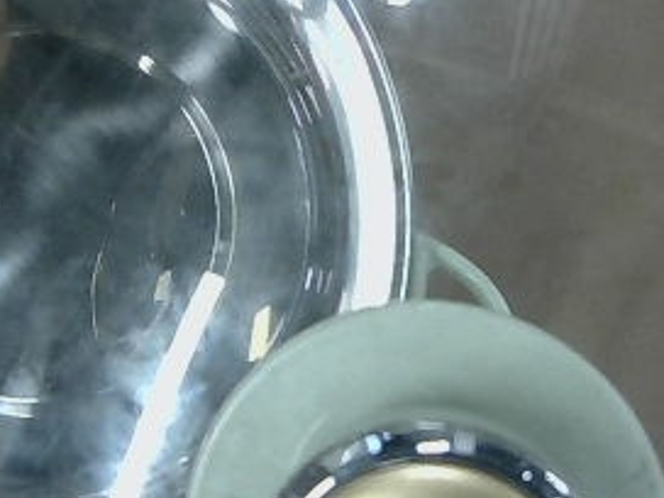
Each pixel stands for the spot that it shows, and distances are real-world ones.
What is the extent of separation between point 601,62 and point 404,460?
303mm

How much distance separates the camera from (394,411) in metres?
0.160

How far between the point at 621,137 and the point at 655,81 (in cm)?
2.5

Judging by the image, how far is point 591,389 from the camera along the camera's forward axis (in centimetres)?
16.1

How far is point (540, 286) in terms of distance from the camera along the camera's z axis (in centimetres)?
43.5

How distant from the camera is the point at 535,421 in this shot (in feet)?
0.525

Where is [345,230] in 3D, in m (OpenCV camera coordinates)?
(0.003, -0.005, 0.288)

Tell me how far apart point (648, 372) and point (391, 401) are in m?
0.300

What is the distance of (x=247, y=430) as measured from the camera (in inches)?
6.29

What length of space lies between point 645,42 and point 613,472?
0.948 ft

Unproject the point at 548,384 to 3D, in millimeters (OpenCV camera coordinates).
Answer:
(31, 19, 161)

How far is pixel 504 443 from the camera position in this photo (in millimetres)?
142

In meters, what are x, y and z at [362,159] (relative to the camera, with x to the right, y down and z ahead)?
(0.007, -0.022, 0.276)

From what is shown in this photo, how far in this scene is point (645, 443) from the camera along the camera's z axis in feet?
0.528

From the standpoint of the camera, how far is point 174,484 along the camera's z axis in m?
0.275

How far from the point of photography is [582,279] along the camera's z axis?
43.4 cm
